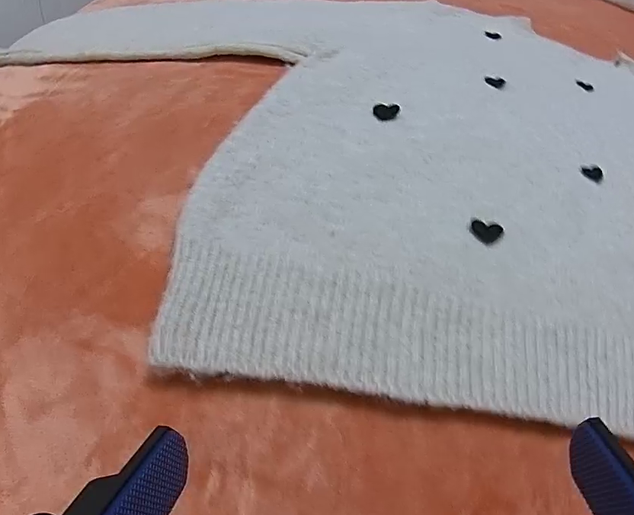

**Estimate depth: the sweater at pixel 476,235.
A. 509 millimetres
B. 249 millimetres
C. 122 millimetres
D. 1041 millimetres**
B.

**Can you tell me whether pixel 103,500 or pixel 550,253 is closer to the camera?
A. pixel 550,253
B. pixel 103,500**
B.

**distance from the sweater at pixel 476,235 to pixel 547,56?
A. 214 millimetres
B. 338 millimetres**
B.

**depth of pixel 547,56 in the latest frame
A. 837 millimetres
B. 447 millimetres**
B.

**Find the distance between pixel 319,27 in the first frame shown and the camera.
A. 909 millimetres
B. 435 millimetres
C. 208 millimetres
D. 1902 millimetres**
B.

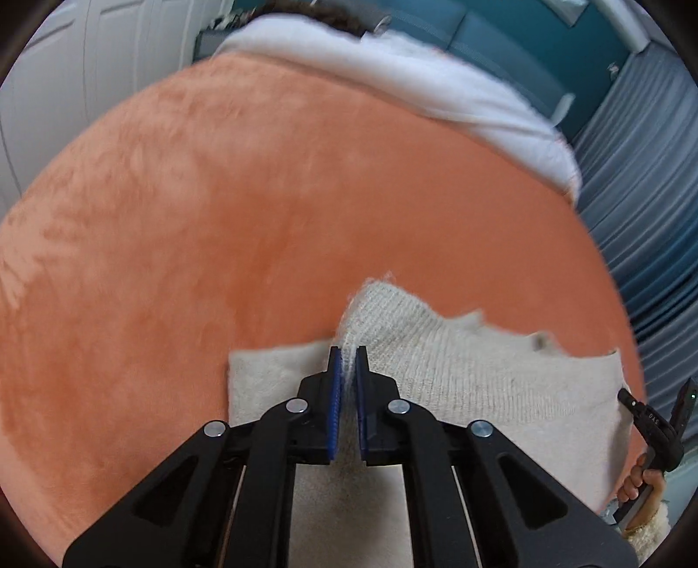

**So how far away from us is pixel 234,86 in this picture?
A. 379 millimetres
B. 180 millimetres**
A.

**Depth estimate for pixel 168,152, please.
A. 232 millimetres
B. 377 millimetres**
A.

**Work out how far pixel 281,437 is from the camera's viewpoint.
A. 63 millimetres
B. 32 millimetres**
A.

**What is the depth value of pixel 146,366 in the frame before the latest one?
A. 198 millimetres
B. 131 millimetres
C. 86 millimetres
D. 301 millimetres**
A.

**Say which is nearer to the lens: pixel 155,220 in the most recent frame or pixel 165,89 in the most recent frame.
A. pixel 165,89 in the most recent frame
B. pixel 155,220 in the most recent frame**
B.

